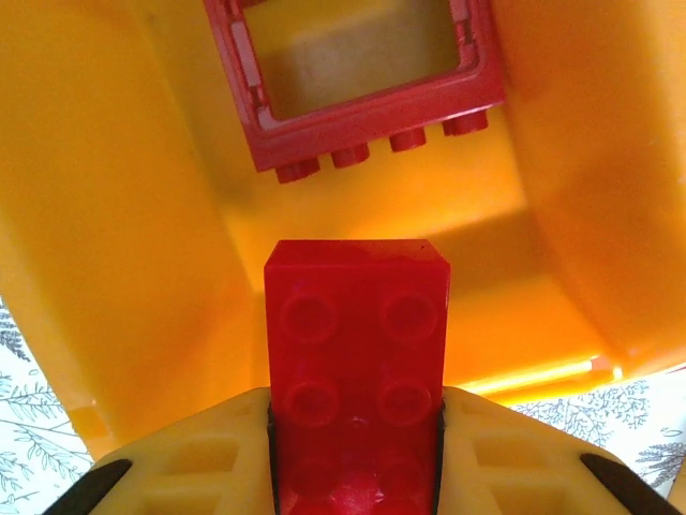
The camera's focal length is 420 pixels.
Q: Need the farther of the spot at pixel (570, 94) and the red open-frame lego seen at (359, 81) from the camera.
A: the red open-frame lego seen at (359, 81)
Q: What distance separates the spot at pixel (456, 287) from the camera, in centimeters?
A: Roughly 14.1 centimeters from the viewpoint.
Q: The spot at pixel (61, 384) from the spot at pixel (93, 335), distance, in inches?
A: Around 0.4 inches.
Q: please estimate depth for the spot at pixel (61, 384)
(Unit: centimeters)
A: About 7.6 centimeters from the camera.
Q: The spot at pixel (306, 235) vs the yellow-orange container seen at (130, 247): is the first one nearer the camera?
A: no
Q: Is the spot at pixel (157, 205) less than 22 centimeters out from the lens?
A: yes
